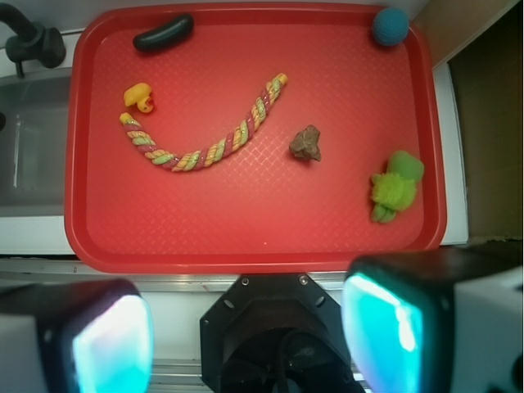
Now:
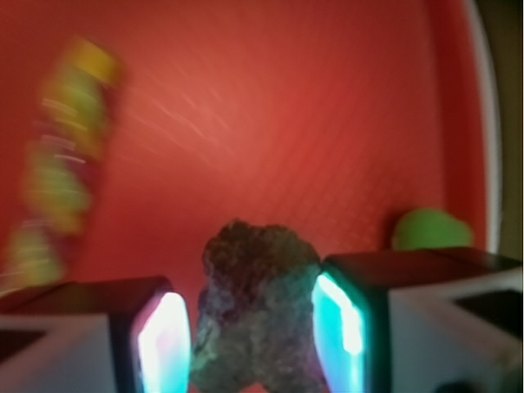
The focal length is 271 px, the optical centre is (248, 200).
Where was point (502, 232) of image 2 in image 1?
[467, 201]
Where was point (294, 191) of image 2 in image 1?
[340, 142]
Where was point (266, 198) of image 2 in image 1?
[328, 142]
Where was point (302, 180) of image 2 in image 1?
[345, 139]
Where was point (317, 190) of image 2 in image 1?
[351, 144]
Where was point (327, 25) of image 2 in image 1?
[362, 83]
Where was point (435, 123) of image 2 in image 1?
[414, 128]
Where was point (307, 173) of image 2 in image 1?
[347, 137]
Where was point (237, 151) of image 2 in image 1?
[319, 121]
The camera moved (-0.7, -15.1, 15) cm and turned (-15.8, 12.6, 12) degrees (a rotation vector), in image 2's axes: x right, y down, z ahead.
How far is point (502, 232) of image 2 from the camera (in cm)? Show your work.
Same point in image 1: (467, 201)
Lens distortion: too large to triangulate
Estimated depth ≈ 17.0 cm
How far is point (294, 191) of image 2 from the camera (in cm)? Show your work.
Same point in image 1: (340, 142)
Lens distortion: small
With the camera's turn undone = (340, 142) rotated by (15.8, -12.6, -12) degrees = (261, 48)
Shift in y = 48 - 191 = -143 px
Pixels from centre = 48 - 200 = -152 px
Depth = (focal length · move down - pixels from centre · move ahead) / shift = (271 · (-15.1) - (-152) · 15) / (-143) = (-4092.1 - (-2280)) / (-143) = -1812.1 / (-143) = 12.7 cm
